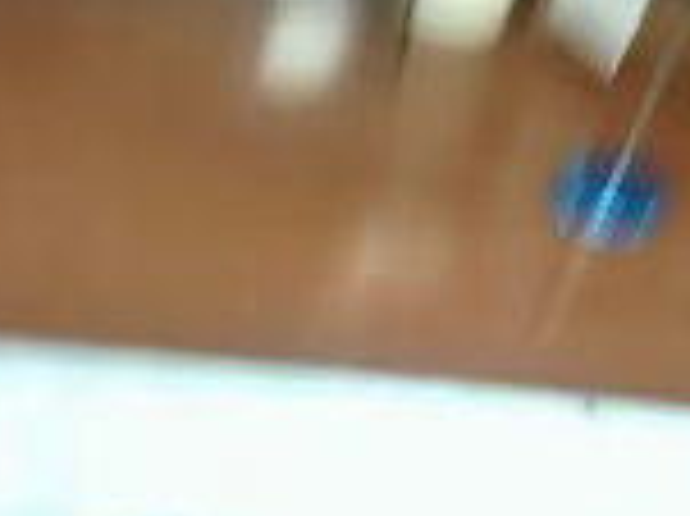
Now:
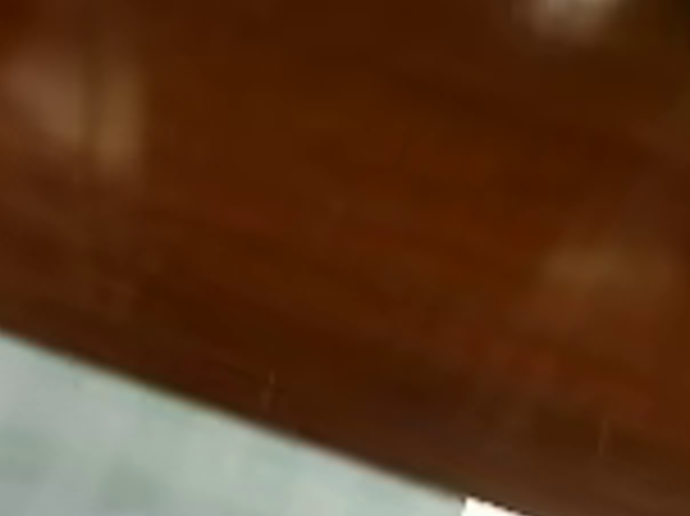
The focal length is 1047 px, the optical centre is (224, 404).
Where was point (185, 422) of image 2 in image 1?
[4, 346]
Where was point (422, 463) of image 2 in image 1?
[214, 340]
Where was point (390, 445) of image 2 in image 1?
[185, 331]
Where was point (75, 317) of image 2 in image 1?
out of view
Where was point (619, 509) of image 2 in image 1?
[381, 344]
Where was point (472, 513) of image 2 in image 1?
[263, 370]
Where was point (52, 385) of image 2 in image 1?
out of view
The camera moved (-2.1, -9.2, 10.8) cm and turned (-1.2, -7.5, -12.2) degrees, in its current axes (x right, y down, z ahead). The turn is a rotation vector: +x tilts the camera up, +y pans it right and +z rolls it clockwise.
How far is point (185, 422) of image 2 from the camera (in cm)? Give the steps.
In image 1: (4, 346)
Lens distortion: small
Corrected for the turn = (4, 346) rotated by (1.2, 7.5, 12.2) degrees = (162, 295)
Shift in y = 295 − 422 = -127 px
Pixels from centre = 295 − 404 = -109 px
Depth = (focal length × move down − pixels from centre × move ahead) / shift = (1047 × (-9.2) − (-109) × 10.8) / (-127) = (-9632.4 − (-1177.2)) / (-127) = -8455.2 / (-127) = 66.6 cm
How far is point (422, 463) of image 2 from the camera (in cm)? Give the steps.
In image 1: (214, 340)
Lens distortion: small
Corrected for the turn = (214, 340) rotated by (1.2, 7.5, 12.2) degrees = (367, 331)
Shift in y = 331 − 463 = -132 px
Pixels from centre = 331 − 404 = -73 px
Depth = (focal length × move down − pixels from centre × move ahead) / shift = (1047 × (-9.2) − (-73) × 10.8) / (-132) = (-9632.4 − (-788.4)) / (-132) = -8844 / (-132) = 67.0 cm
